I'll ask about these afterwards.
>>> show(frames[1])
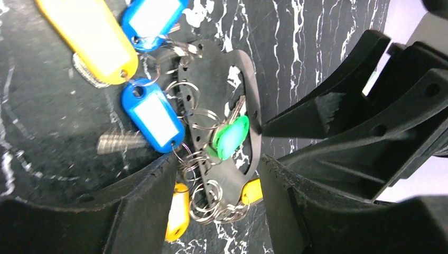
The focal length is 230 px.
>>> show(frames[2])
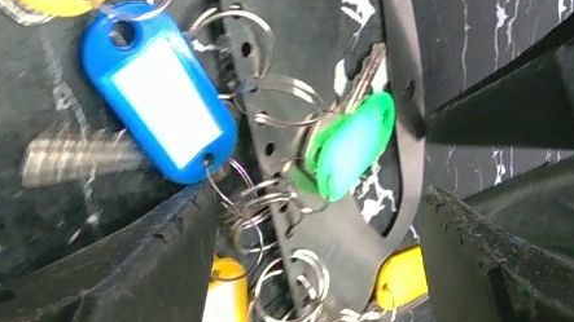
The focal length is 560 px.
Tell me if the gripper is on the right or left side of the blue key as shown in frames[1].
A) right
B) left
A) right
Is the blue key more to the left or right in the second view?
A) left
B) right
A) left
